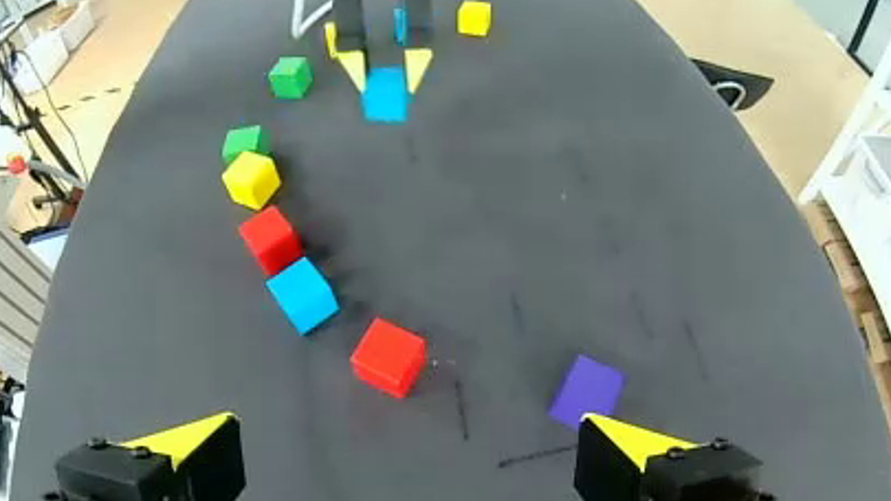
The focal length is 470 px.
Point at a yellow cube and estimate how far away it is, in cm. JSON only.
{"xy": [251, 176], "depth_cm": 32.5}
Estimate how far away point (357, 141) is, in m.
0.384
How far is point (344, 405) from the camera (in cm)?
26.1
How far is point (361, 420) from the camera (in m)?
0.255
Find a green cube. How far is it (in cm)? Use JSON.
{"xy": [291, 75], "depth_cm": 40.4}
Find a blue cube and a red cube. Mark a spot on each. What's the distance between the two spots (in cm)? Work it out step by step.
Blue cube: pixel (302, 291), depth ≈ 27.1 cm
Red cube: pixel (390, 357), depth ≈ 24.6 cm
Difference across the image ≈ 6.4 cm
Depth difference = 27.1 - 24.6 = 2.5 cm
Straight-line distance = √(difference across the image² + depth difference²) = √(6.4² + 2.5²) = 6.9 cm
